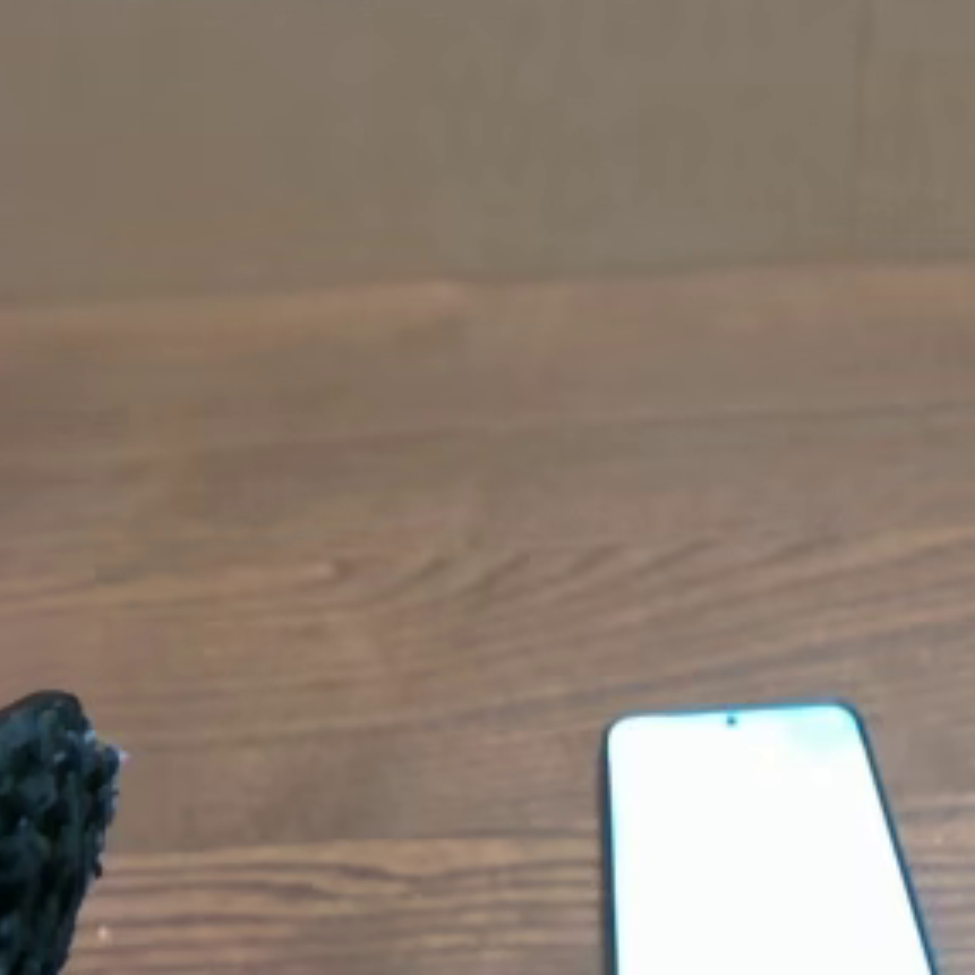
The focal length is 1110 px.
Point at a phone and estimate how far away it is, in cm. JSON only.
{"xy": [755, 854], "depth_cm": 28.4}
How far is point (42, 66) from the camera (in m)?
0.572
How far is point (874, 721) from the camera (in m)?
0.334
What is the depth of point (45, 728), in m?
0.088
